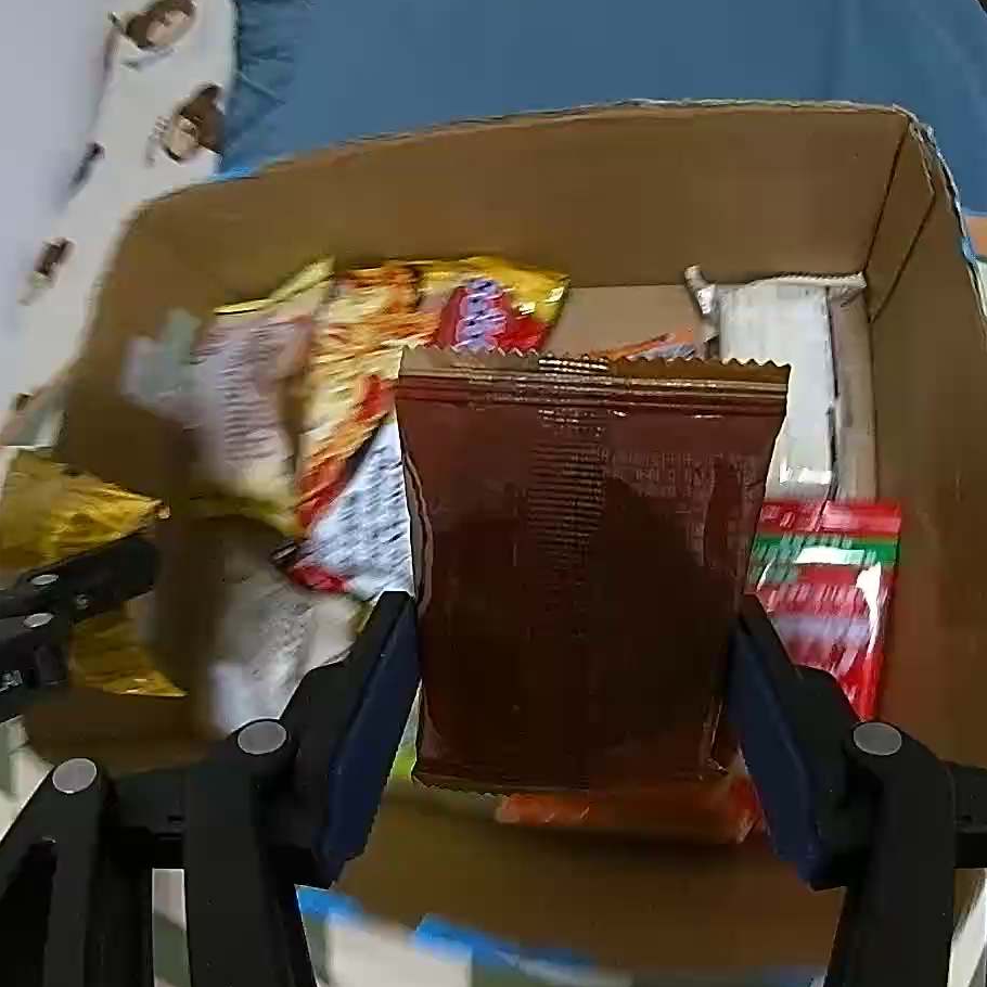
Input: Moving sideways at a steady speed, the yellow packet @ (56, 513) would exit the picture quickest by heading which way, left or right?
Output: left
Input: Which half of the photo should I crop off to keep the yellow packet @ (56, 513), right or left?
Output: right
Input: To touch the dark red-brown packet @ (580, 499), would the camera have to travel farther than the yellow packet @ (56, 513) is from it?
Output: no
